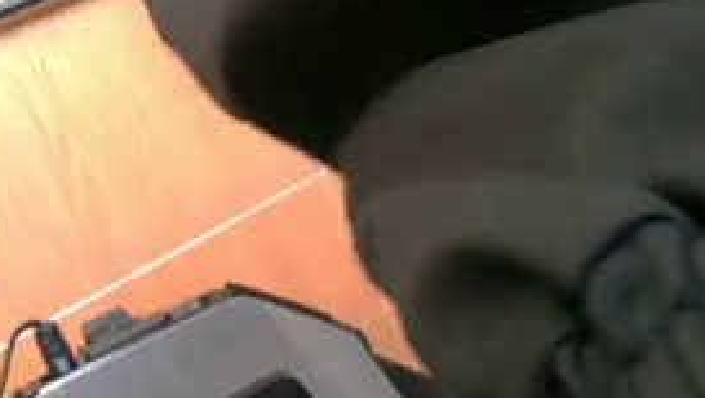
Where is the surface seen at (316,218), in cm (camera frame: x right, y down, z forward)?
(-5.3, 2.7, 117.9)

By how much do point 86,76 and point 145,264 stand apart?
25.4 centimetres

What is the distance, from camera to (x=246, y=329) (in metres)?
0.854

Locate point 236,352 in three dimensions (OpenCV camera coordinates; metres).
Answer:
(-0.118, 0.156, 0.848)

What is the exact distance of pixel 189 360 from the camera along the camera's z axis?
82.5 cm

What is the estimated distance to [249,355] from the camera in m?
0.853

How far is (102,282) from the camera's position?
1040 millimetres

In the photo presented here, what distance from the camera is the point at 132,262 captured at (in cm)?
105.9

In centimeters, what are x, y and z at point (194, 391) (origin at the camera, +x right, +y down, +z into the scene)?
(-15.7, 19.1, 82.5)

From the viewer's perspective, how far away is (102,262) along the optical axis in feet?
3.417

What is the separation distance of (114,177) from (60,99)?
0.120 m

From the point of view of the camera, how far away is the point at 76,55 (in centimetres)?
103.7

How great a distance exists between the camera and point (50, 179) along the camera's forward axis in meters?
1.017

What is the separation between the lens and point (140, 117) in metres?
1.072
